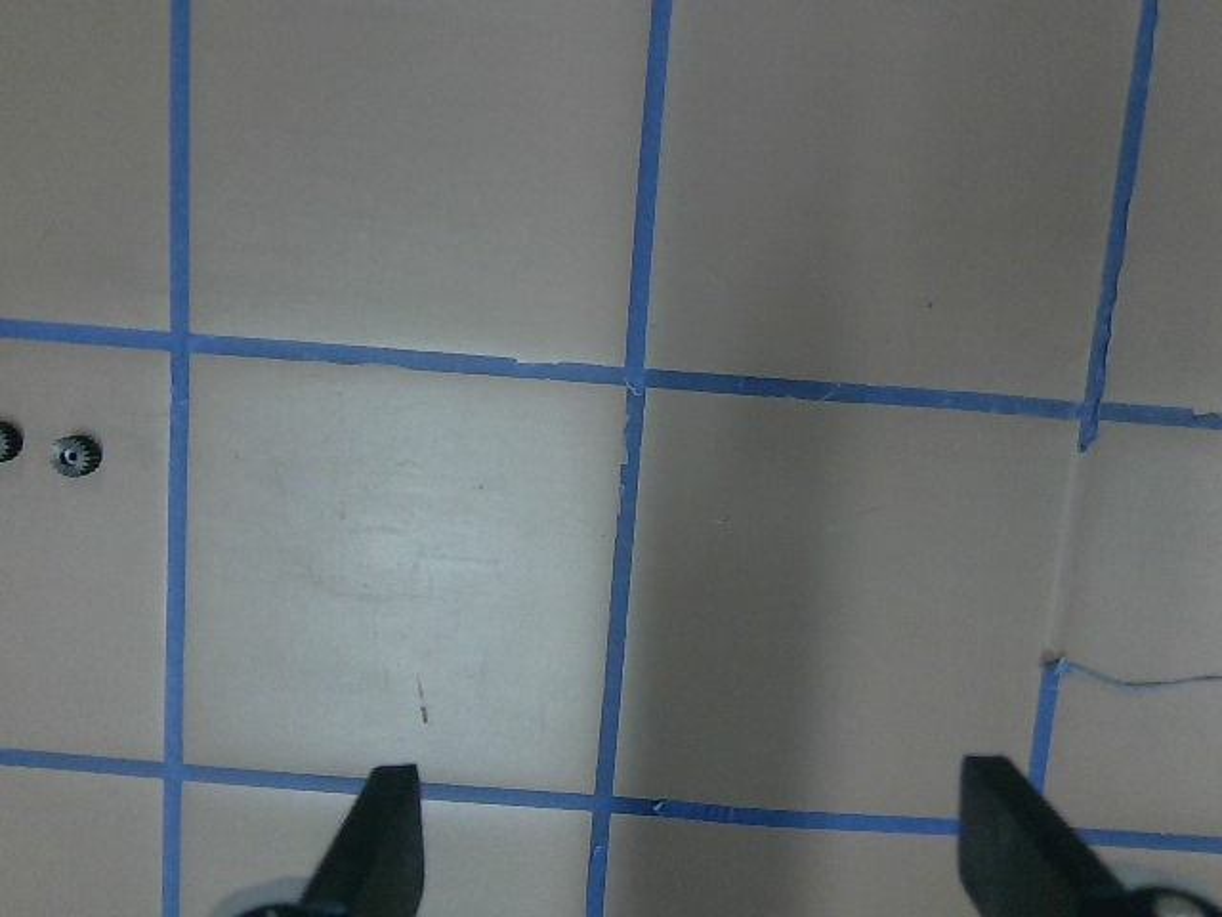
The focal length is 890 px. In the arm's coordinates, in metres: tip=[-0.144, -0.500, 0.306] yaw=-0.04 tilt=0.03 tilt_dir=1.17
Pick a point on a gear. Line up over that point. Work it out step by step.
Gear: pixel (73, 453)
Where the gripper would land: (637, 520)
Error right in the picture ≈ -0.298 m
Error up in the picture ≈ 0.043 m
Picture right, in the arm's axes = (cos(yaw), sin(yaw)) = (cos(-0.04), sin(-0.04)) = (0.999, -0.040)
Picture up, in the arm's axes = (-sin(yaw), cos(yaw)) = (0.040, 0.999)
Move = error right * picture right + error up * picture up = -0.298 * (0.999, -0.040) + 0.043 * (0.040, 0.999) = (-0.296, 0.055) m
Goal = tip + move = (-0.144, -0.500) + (-0.296, 0.055) = (-0.440, -0.445) m
Distance to move = sqrt((-0.296)^2 + 0.055^2) = 0.301 m
Lined up before moving (within 0.02 m)? 0.301 >= 0.02, so no
